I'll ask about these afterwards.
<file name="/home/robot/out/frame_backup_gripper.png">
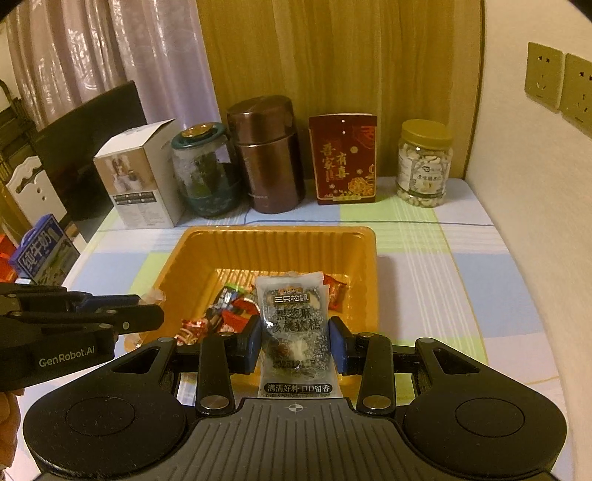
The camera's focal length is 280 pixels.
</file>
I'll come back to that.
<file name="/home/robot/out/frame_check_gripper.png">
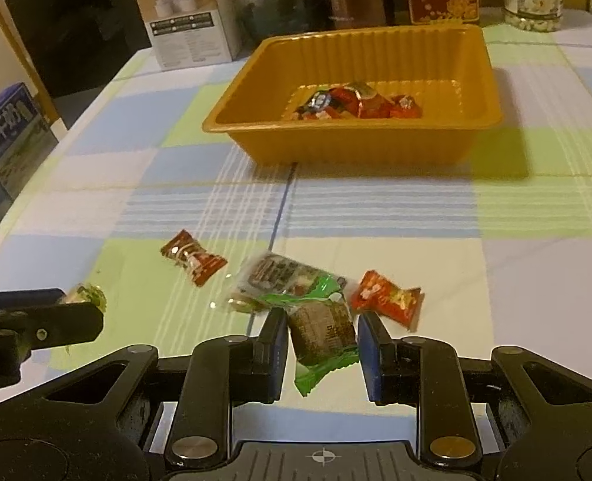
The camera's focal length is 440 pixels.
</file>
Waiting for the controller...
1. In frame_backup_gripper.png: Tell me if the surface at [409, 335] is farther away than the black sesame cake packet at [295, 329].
yep
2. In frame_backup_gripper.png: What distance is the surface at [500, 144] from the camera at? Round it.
0.36 metres
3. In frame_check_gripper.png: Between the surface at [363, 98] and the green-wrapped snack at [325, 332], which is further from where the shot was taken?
the surface at [363, 98]
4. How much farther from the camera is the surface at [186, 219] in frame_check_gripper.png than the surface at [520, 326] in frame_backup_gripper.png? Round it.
0.14 metres
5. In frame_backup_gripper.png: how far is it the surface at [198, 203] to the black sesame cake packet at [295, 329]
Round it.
0.41 metres
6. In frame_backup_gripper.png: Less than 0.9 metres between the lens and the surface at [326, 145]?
yep
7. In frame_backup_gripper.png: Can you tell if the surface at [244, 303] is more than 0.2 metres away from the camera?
yep
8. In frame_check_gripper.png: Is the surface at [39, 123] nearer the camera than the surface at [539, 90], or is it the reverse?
the surface at [539, 90]
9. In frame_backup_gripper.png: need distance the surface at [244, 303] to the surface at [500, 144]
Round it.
0.49 metres
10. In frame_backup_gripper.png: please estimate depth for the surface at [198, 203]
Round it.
0.48 metres
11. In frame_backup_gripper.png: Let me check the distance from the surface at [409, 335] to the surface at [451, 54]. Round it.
0.47 metres
